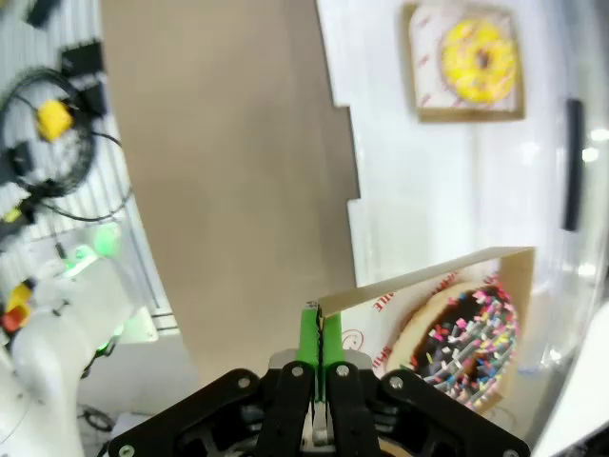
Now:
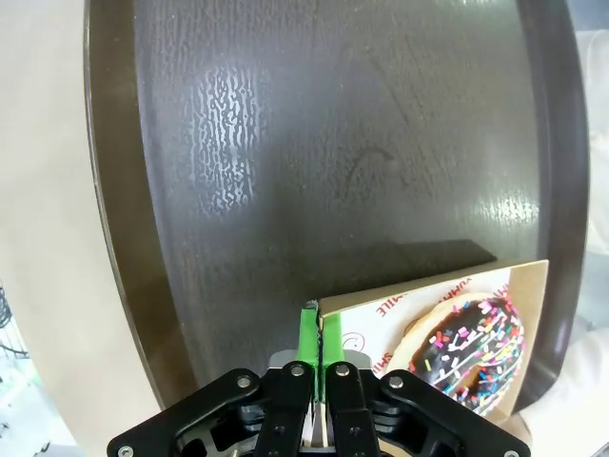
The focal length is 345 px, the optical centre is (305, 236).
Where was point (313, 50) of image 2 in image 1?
out of view
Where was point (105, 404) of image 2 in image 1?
[228, 229]
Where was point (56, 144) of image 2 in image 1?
out of view
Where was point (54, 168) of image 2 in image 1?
out of view
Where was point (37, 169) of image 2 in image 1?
out of view
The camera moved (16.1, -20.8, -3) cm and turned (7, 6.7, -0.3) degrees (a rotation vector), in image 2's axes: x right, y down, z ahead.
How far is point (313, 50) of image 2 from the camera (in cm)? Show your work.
Match in image 1: out of view, so can't triangulate
Estimated depth ≈ 34.0 cm
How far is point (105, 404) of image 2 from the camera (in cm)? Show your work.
Match in image 1: (228, 229)
Lens distortion: too large to triangulate
Estimated depth ≈ 40.4 cm
